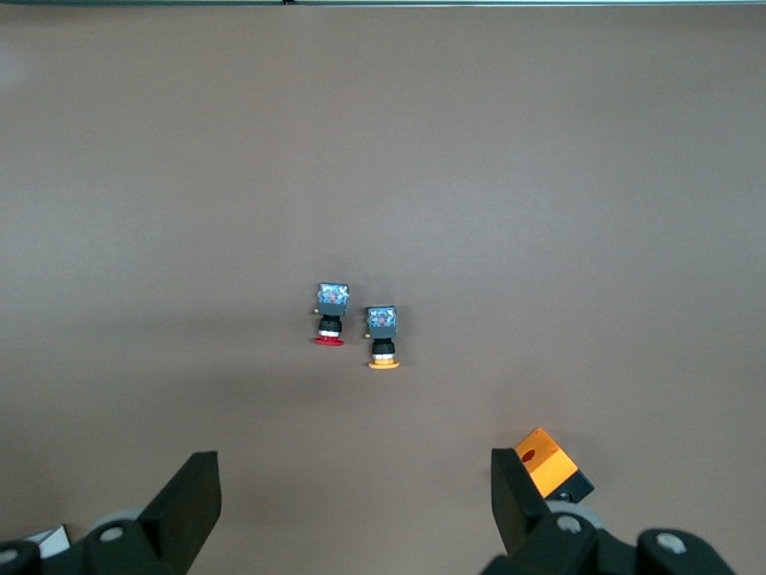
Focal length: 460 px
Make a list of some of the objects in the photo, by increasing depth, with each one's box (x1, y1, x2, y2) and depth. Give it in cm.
- orange and black block: [515, 428, 594, 503]; 53.1 cm
- small red-based figurine: [315, 283, 349, 346]; 57.1 cm

